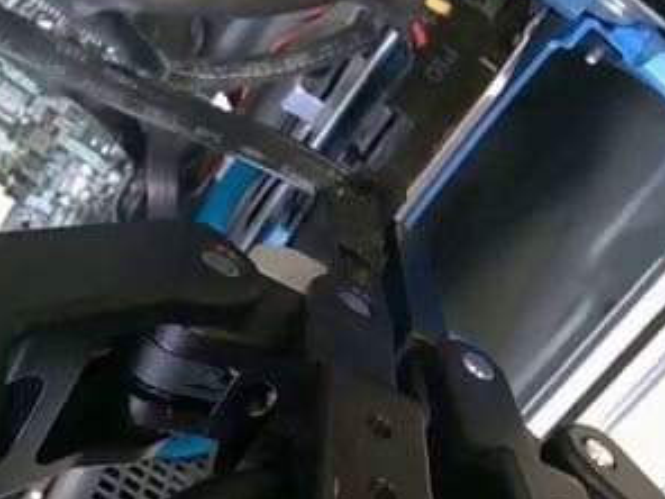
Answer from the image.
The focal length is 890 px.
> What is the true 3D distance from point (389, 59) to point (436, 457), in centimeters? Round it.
9 cm
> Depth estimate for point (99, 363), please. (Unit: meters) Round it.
It's roughly 0.10 m from the lens.
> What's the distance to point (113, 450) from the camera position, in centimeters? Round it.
It's roughly 10 cm from the lens.
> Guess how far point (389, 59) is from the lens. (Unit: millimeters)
Its depth is about 178 mm.
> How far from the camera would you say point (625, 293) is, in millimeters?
I'd say 185 mm.
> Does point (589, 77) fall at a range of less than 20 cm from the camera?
no
